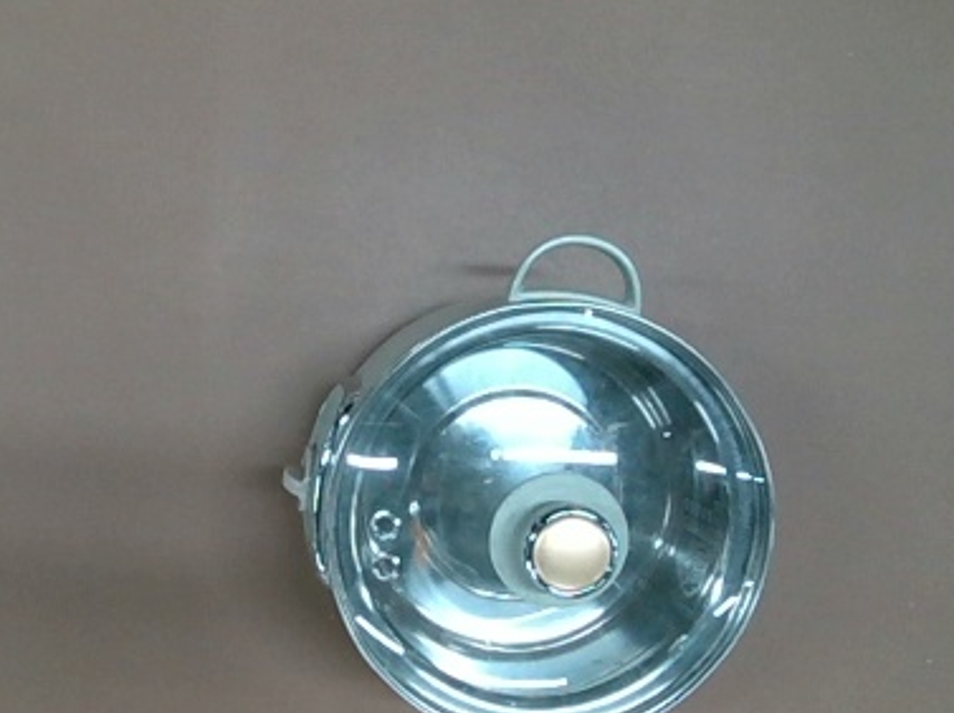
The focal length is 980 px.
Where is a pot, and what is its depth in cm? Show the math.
Location: (530, 491)
Edge pixels: (352, 633), (732, 396)
Apparent size = sqrt((732 - 352)**2 + (633 - 396)**2) = 448 px
Actual size ~ 23.8 cm
Depth = focal length * actual size / apparent size = 980 * 23.8 / 448 = 52.1 cm
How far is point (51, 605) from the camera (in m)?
0.647
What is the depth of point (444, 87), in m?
0.625
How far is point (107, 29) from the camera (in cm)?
61.5
